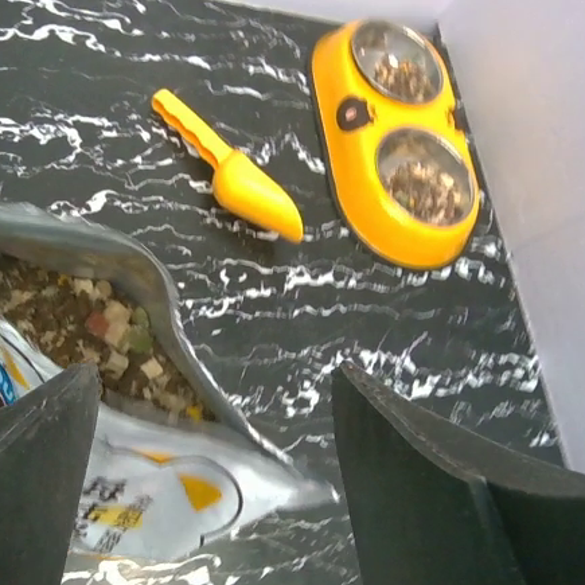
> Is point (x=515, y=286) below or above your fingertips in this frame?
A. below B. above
B.
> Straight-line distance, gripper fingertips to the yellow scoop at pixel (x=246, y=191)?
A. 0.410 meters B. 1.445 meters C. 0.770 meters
A.
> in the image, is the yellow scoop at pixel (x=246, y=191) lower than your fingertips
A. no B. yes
A.
